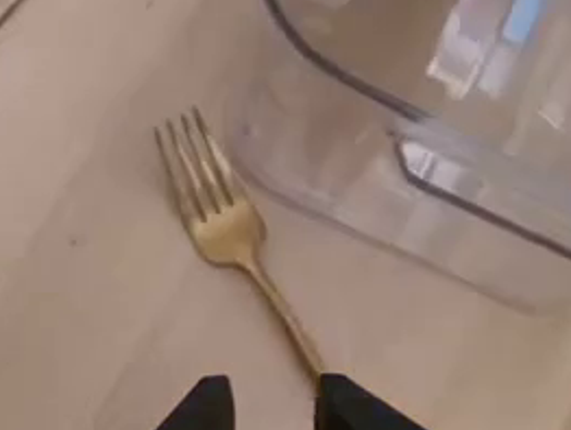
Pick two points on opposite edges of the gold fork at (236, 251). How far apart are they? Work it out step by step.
Real size ≈ 2.0 cm
Edge pixels: (215, 264), (265, 236)
Apparent size = √((265 - 215)² + (264 - 236)²) = 57 px
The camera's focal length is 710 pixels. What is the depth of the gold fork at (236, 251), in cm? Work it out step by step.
Distance = focal length · real size / apparent size = 710 · 2.0 / 57 = 24.9 cm
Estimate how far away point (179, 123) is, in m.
0.241
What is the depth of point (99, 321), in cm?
23.0
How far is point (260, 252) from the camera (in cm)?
23.9
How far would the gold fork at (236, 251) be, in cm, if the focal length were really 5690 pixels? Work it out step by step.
Distance = focal length · real size / apparent size = 5690 · 2.0 / 57 = 199.6 cm
